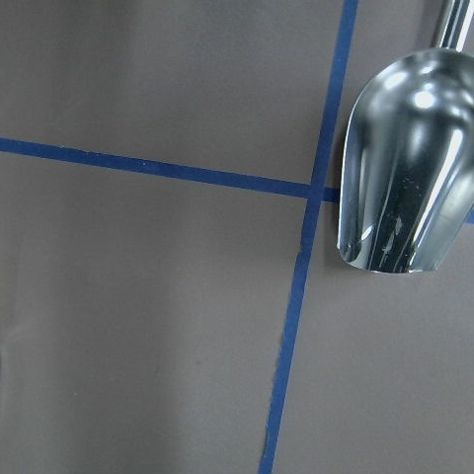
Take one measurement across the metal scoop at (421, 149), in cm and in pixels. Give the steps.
Actual size ≈ 14.4 cm
Opposite edges: (412, 271), (430, 49)
Size in pixels = √((430 - 412)² + (271 - 49)²) = 223 px
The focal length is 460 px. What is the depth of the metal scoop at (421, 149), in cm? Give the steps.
Distance from the camera = focal length · actual size / size in pixels = 460 · 14.4 / 223 = 29.7 cm
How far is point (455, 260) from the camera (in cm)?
33.1
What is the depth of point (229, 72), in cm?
33.0
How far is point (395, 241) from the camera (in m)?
0.314
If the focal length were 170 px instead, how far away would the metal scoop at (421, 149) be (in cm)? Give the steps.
Distance from the camera = focal length · actual size / size in pixels = 170 · 14.4 / 223 = 11.0 cm
